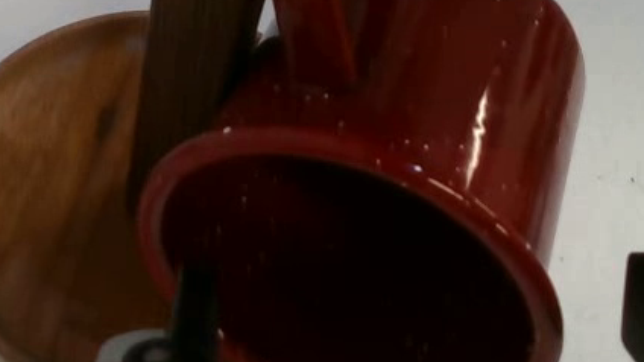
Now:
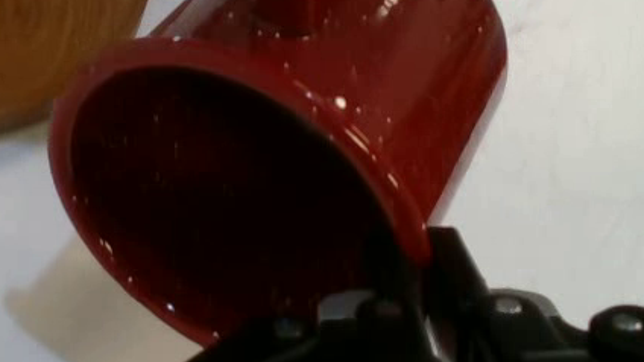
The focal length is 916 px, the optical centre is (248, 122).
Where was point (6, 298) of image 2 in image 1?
out of view
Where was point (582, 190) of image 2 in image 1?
out of view
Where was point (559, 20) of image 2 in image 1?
out of view
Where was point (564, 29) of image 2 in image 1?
out of view
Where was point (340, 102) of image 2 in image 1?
moved
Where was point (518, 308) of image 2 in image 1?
on the gripper
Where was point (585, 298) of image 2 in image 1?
out of view
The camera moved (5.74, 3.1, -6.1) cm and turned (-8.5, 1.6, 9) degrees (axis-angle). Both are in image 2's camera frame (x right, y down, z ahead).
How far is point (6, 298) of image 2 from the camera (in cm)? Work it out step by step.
In image 1: out of view, so can't triangulate
Depth by eye ≈ 32.4 cm
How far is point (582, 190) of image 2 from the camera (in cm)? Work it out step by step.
In image 1: out of view, so can't triangulate
Depth by eye ≈ 36.3 cm
